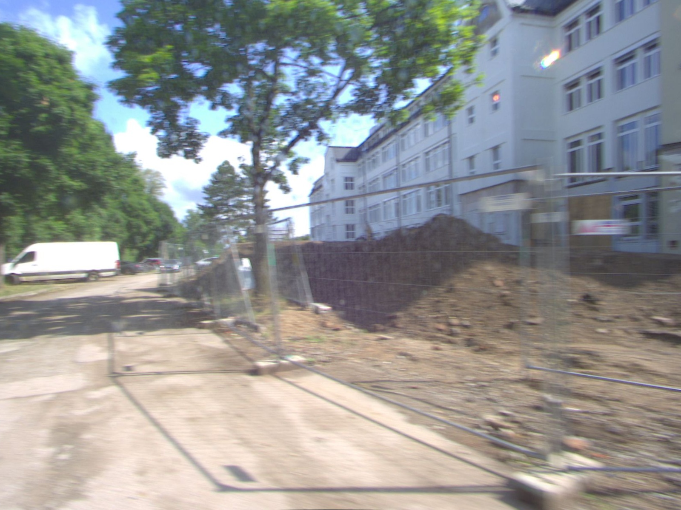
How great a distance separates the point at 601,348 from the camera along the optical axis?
242 inches

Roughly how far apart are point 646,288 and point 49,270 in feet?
101

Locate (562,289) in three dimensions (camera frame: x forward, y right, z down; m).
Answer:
(8.40, 4.39, 0.66)

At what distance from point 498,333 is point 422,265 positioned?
2.49m

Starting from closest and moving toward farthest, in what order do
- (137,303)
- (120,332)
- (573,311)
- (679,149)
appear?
(573,311), (120,332), (137,303), (679,149)

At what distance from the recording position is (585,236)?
2687 millimetres

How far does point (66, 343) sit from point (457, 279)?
24.1 feet

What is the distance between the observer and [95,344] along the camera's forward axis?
7.08 metres

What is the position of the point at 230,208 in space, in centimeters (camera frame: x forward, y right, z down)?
(6857, -1816, -743)

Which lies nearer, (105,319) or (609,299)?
(609,299)

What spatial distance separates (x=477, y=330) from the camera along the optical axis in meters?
7.13

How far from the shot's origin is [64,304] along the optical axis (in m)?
13.2

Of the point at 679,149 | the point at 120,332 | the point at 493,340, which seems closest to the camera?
the point at 493,340

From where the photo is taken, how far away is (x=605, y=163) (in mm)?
26178

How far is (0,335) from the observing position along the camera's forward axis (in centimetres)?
786

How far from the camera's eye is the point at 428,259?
912 centimetres

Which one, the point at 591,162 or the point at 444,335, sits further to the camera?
the point at 591,162

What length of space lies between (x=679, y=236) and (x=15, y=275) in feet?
116

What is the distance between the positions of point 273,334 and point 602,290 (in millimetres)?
6662

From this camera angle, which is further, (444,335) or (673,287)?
(673,287)

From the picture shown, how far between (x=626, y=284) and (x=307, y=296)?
7276mm

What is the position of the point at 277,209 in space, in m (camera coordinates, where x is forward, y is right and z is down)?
(4.81, -0.73, -0.51)

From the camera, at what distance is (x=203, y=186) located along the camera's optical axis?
73312mm
